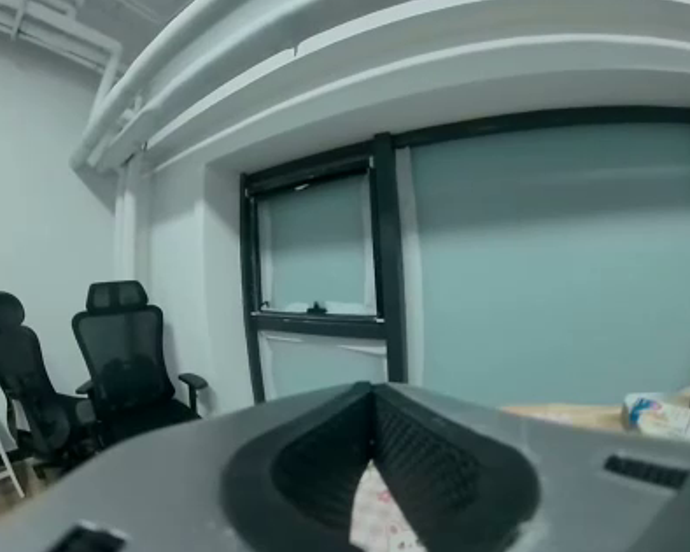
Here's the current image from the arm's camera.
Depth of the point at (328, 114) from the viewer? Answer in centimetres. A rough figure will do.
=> Roughly 92 centimetres.
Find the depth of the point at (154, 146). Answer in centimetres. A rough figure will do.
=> Roughly 139 centimetres.
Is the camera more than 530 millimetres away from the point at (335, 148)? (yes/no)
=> Yes.
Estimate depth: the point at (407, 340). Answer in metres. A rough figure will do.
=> Roughly 1.17 metres.
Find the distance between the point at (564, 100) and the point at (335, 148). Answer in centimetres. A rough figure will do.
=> Roughly 106 centimetres.
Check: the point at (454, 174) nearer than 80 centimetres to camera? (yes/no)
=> No.
